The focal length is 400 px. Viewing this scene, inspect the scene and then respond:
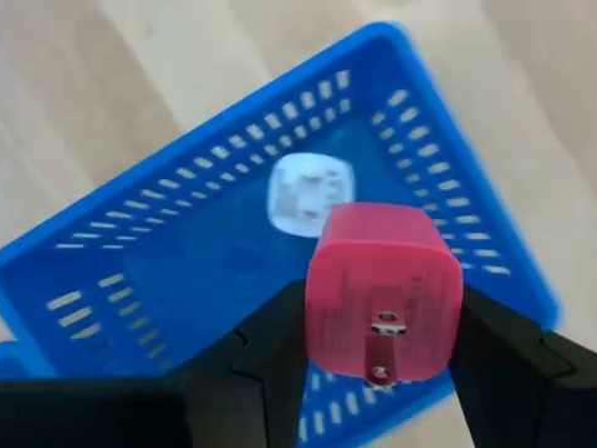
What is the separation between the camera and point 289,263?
181 mm

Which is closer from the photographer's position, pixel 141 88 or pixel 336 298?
pixel 336 298

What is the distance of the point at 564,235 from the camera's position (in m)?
0.171

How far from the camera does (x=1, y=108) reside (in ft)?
0.627

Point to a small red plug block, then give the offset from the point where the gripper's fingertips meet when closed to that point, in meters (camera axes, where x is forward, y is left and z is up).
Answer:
(383, 305), offset (-0.023, 0.002, 0.001)

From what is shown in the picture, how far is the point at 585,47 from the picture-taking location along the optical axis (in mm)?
165

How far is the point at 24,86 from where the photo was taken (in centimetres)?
18.9

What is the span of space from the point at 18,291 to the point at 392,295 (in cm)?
12.0

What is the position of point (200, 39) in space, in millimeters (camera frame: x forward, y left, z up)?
(181, 43, 82)

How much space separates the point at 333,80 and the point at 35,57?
0.144m

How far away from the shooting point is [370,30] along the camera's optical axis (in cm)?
11.6

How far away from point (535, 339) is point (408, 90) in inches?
3.38

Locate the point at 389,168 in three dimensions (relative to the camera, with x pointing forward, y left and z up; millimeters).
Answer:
(173, -40, 24)

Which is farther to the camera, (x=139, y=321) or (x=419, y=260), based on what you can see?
(x=139, y=321)

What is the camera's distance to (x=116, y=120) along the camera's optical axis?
187 mm

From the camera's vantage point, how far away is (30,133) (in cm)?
19.1

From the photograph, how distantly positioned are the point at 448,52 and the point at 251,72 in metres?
0.087

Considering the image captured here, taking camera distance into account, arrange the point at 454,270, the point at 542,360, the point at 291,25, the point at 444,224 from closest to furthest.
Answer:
the point at 542,360 < the point at 454,270 < the point at 444,224 < the point at 291,25
